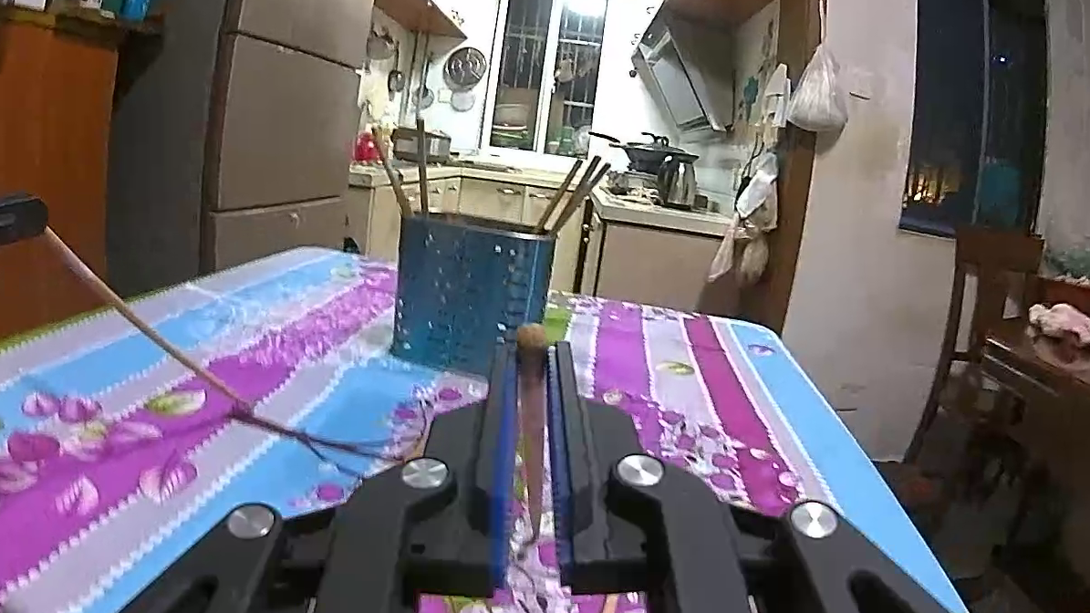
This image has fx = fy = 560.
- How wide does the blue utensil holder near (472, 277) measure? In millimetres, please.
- 144 millimetres
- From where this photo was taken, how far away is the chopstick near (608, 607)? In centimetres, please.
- 23.5 centimetres
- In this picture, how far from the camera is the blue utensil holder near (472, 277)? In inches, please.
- 19.9 inches
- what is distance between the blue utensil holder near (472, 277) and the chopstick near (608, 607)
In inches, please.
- 12.6 inches
